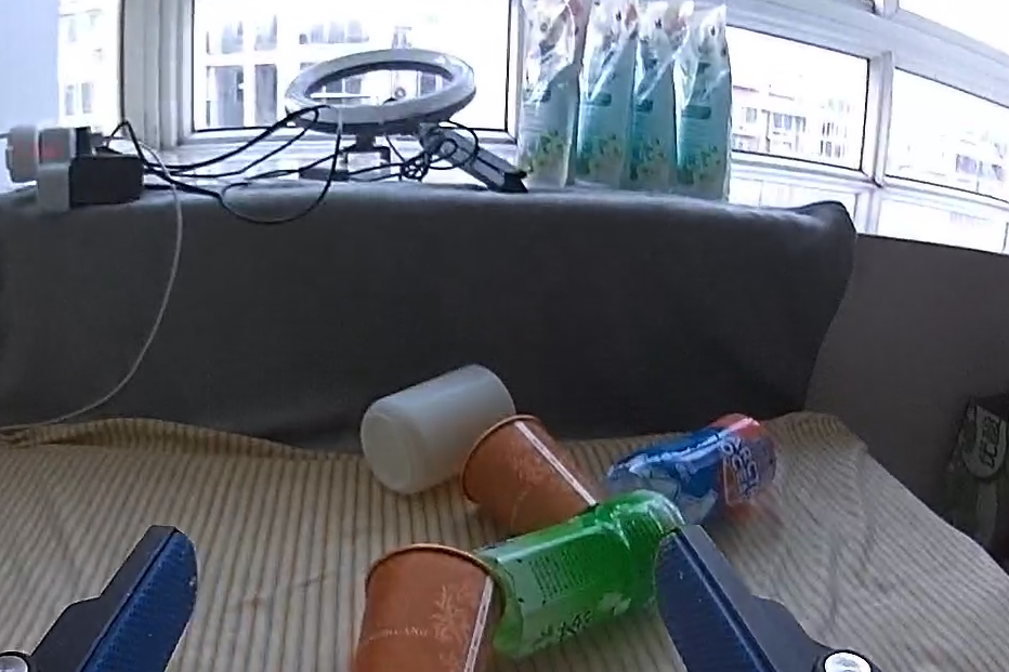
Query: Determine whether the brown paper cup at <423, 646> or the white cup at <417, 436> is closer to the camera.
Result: The brown paper cup
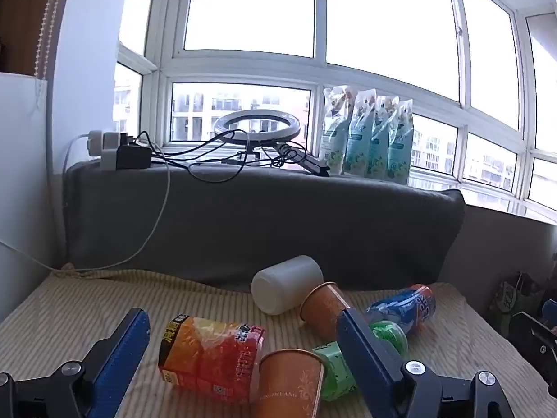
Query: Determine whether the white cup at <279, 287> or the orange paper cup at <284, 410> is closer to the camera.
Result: The orange paper cup
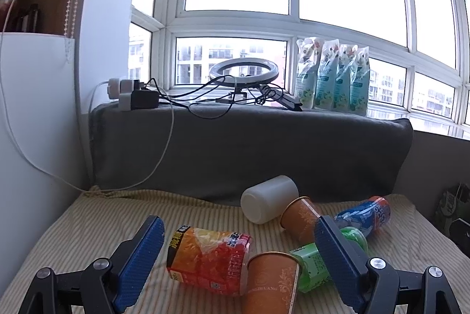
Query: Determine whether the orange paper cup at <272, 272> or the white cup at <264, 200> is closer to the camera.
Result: The orange paper cup
